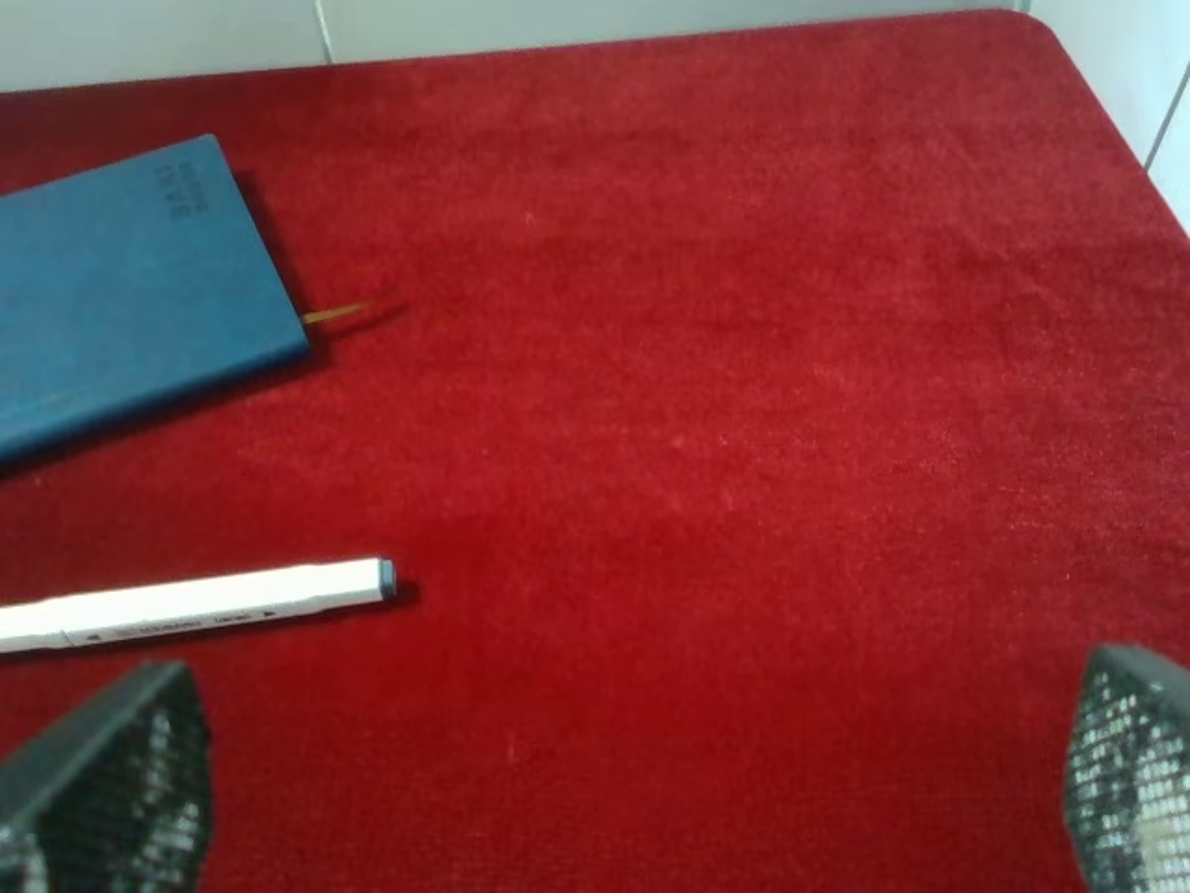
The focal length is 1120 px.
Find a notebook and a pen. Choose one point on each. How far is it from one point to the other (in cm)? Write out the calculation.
Notebook: at (142, 293), depth ≈ 50.6 cm
Pen: at (162, 609), depth ≈ 40.4 cm
Difference across the image ≈ 13.6 cm
Depth difference = 50.6 - 40.4 = 10.2 cm
Distance = √(difference across the image² + depth difference²) = √(13.6² + 10.2²) = 17.0 cm
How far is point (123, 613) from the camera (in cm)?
40.3
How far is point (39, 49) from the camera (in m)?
0.632
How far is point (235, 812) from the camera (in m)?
0.372
